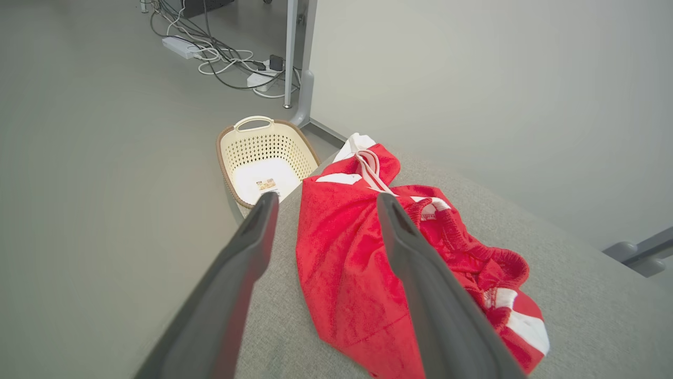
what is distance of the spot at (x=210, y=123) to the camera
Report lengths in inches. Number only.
37.7
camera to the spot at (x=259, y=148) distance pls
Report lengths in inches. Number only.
31.2
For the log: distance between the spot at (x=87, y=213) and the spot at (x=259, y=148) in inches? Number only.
19.0
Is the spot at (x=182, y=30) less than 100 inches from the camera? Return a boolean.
True
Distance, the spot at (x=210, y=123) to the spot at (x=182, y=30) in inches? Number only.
32.6
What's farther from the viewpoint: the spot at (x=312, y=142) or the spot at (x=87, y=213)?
spot at (x=312, y=142)
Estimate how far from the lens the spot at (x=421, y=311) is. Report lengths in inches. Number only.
2.6
